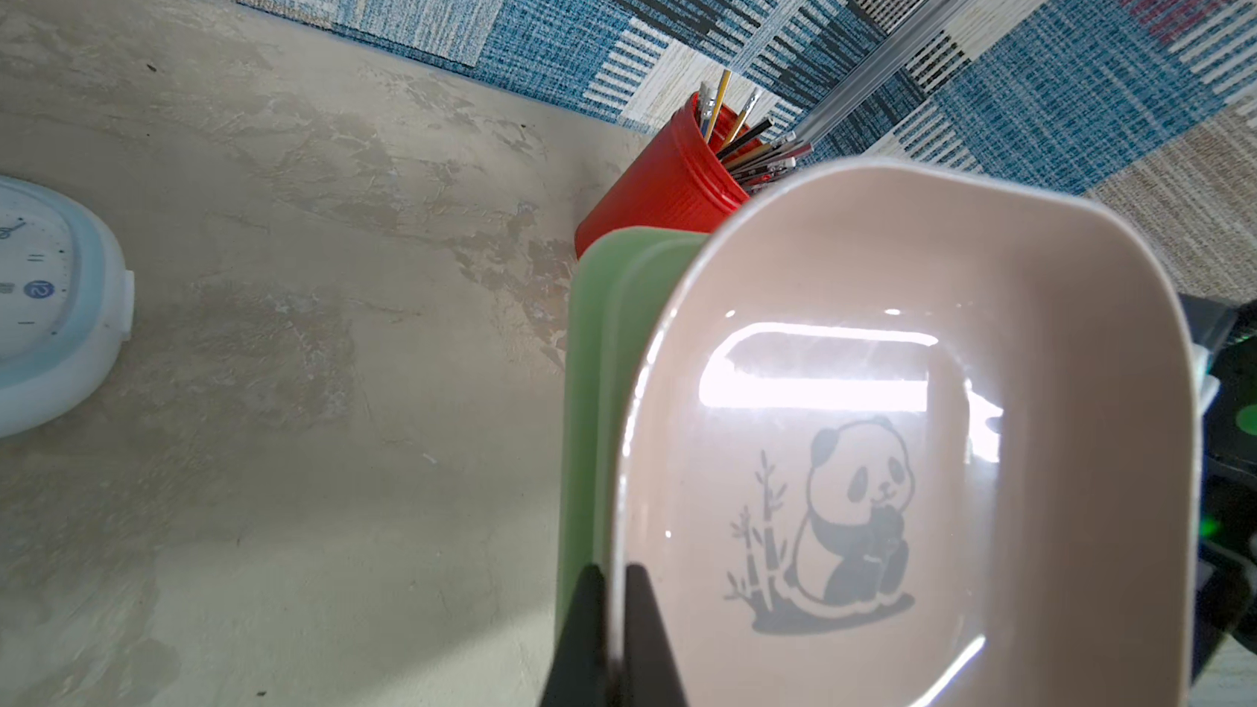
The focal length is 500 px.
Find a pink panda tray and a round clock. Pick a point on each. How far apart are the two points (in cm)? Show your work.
Pink panda tray: pixel (903, 516), depth ≈ 14.3 cm
Round clock: pixel (28, 277), depth ≈ 19.0 cm
Offset in the image plane ≈ 31.3 cm
Depth offset = 19.0 − 14.3 = 4.7 cm
Total distance = √(offset in the image plane² + depth offset²) = √(31.3² + 4.7²) = 31.7 cm
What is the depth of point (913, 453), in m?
0.144
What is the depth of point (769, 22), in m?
0.632
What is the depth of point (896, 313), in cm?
13.8
